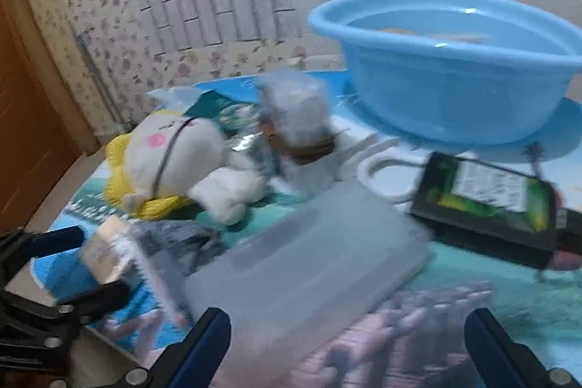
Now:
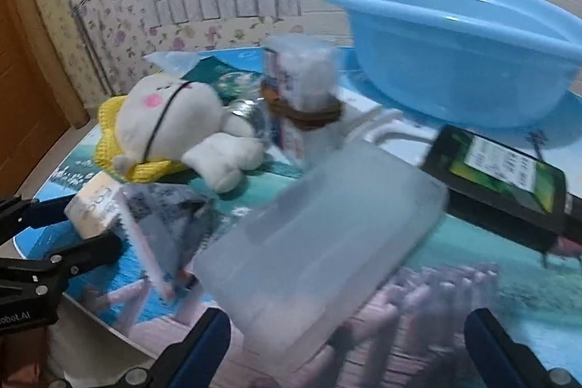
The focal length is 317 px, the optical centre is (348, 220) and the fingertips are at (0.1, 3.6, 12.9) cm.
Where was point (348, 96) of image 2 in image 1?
[343, 125]
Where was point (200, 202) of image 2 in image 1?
[205, 237]
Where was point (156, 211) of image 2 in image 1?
[165, 247]
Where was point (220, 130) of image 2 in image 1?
[222, 165]
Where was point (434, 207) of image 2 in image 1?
[421, 240]
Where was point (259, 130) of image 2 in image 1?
[261, 162]
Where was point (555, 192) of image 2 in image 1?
[548, 209]
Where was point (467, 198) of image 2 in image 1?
[456, 228]
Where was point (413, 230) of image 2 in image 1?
[402, 260]
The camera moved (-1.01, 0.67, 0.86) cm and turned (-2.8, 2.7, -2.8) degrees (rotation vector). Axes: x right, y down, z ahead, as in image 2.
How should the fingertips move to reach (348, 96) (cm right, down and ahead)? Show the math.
Same point in image 1: (343, 125)
Lens distortion: small
Without the rotation = (343, 125) rotated by (2.8, -2.7, 2.8) degrees = (333, 107)
Disparity in x = 333 − 348 = -15 px
Pixels from centre = 333 − 348 = -15 px
Depth = (focal length × move right − pixels from centre × move ahead) / disparity = (317 × (-1.01) − (-15) × 0.86) / (-15) = (-320.17 − (-12.9)) / (-15) = -307.27 / (-15) = 20.5 cm
Right of the camera ≈ 0.0 cm
Down from the camera ≈ -8.5 cm
From the fingertips = (right, down, depth) − fingertips = (0.0, -8.5, 20.5) − (0.1, 3.6, 12.9) = (-0.1, -12.1, 7.6) cm
Between the fingers? no
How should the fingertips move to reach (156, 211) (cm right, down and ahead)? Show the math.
Same point in image 1: (165, 247)
Lens distortion: too large to triangulate
Depth by eye ≈ 13.5 cm
Right of the camera ≈ -9.5 cm
Down from the camera ≈ -0.5 cm
From the fingertips = (right, down, depth) − fingertips = (-9.5, -0.5, 13.5) − (0.1, 3.6, 12.9) = (-9.6, -4.1, 0.6) cm
Between the fingers? no
